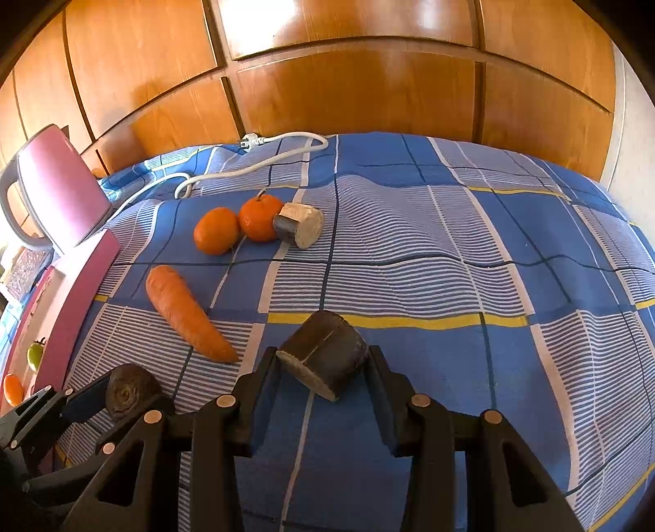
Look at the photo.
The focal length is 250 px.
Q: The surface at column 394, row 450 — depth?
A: Its depth is about 0.064 m.
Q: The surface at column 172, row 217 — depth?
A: Its depth is about 0.231 m.
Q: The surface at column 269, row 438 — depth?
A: Its depth is about 0.099 m.
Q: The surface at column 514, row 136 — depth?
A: Its depth is about 0.275 m.
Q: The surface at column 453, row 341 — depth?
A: Its depth is about 0.118 m.
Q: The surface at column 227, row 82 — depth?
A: Its depth is about 0.280 m.
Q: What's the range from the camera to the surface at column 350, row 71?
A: I'd estimate 0.260 m.
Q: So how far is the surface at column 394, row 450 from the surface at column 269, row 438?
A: Looks like 0.062 m.
